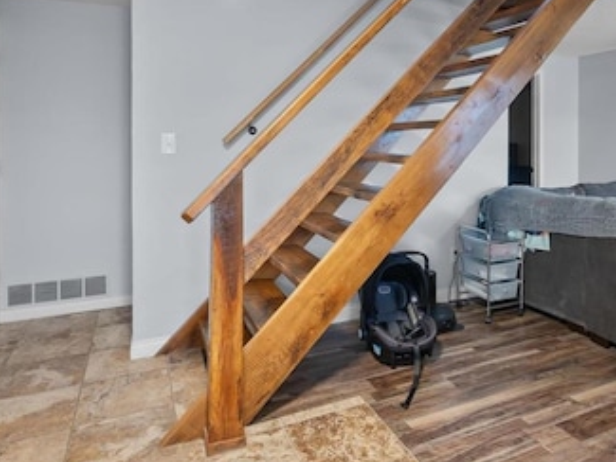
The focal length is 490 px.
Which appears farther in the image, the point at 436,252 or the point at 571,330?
the point at 436,252

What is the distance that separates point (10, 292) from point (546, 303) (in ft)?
11.6

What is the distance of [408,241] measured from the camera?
348 centimetres

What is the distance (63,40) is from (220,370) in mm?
2632

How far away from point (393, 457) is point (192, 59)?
88.3 inches

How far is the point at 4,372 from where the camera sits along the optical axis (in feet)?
9.28

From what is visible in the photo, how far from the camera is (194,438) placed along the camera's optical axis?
2.16 m

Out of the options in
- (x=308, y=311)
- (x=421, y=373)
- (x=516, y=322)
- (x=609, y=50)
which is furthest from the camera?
(x=609, y=50)

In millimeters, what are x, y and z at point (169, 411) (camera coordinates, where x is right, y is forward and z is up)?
(-572, 2358, -764)

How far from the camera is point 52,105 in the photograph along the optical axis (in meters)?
3.46

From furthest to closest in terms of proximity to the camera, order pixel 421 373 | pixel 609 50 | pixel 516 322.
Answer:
pixel 609 50, pixel 516 322, pixel 421 373

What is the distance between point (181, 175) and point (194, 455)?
1.46 meters

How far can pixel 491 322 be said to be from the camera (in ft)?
10.5

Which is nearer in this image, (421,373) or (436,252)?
(421,373)

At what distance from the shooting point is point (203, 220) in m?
2.98

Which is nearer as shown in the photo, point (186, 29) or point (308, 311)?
point (308, 311)

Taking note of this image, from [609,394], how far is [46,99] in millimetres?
3763

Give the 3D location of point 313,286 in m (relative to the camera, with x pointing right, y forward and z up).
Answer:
(0.04, 2.16, -0.23)

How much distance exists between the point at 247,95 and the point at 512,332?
2.20 m

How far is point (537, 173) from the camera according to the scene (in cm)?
528

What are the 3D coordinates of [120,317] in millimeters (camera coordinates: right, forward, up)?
(-1200, 3549, -536)

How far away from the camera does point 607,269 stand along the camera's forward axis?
8.79 feet

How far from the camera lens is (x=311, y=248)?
3182 millimetres
